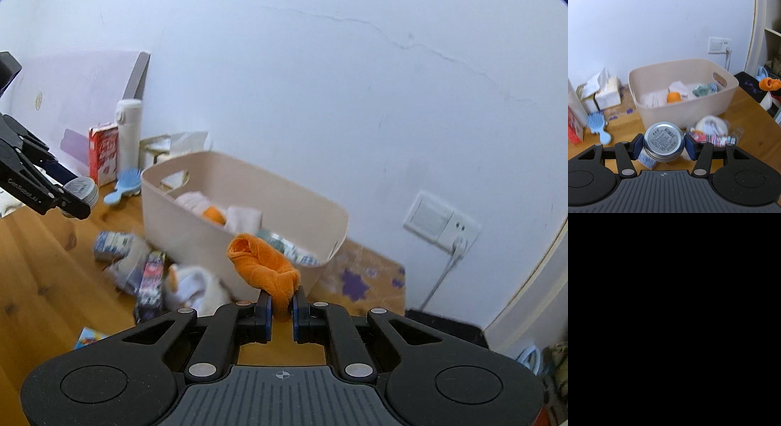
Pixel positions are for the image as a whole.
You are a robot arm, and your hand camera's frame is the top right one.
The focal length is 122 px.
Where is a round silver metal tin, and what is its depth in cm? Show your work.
Position in the image: (664, 141)
Edge pixels: (643, 141), (684, 141)
Apparent size = 684 − 643 = 41 px
Actual size ≈ 4.3 cm
Distance = focal length × actual size / apparent size = 122 × 4.3 / 41 = 12.8 cm
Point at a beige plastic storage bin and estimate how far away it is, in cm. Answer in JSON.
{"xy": [681, 111], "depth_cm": 26.1}
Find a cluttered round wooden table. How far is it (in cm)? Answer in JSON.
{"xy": [751, 124], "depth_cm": 32.9}
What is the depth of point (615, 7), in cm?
29.3
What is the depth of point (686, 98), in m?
0.35
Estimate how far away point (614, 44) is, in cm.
38.3
